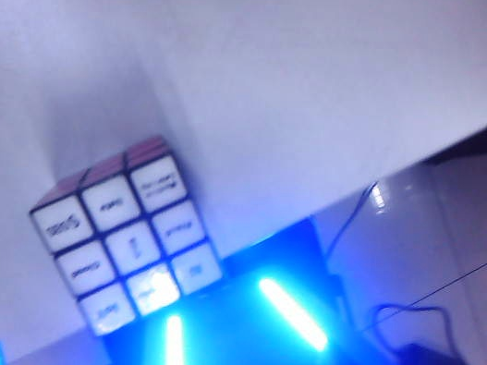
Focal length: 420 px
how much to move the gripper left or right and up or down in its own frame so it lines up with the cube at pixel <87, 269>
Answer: left by 3.5 cm and down by 3.1 cm
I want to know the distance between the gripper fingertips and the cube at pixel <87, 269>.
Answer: 7.6 cm
